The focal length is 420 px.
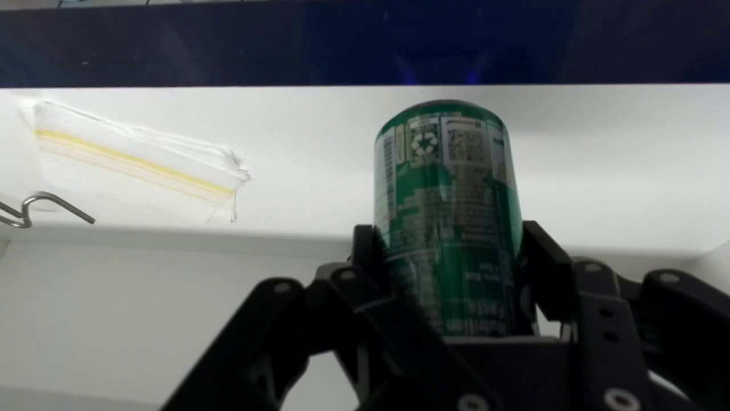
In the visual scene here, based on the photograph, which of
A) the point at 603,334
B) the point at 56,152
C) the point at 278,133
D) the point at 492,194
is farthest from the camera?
the point at 56,152

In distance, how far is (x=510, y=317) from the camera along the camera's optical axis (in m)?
0.126

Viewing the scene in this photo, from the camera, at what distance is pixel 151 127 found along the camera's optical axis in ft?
0.993

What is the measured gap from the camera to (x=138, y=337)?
53.7cm

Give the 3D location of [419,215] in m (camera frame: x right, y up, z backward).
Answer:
(0.017, -0.003, -0.141)

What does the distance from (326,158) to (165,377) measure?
379mm

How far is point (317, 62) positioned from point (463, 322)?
184 millimetres

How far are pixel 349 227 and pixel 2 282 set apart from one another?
1.791ft

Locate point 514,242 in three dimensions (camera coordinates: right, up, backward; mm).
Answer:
(49, -12, -141)

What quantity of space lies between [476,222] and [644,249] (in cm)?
35.8

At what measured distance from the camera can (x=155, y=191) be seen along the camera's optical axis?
0.411 m

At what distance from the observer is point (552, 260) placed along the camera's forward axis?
0.439 ft

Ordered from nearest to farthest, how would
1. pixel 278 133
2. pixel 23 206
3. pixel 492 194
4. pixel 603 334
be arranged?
pixel 603 334 → pixel 492 194 → pixel 278 133 → pixel 23 206

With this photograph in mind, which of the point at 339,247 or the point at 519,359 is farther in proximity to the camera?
the point at 339,247

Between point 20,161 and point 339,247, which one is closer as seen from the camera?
point 20,161

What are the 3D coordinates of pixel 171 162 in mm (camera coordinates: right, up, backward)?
(-164, 36, -351)

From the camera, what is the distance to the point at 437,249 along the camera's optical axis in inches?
5.25

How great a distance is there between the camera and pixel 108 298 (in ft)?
1.864

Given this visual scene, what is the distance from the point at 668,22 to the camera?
22.6 centimetres

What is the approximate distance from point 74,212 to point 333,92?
16.18 inches

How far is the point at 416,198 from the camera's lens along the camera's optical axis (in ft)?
0.471

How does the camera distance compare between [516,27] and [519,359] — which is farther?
[516,27]

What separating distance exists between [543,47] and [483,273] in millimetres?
161
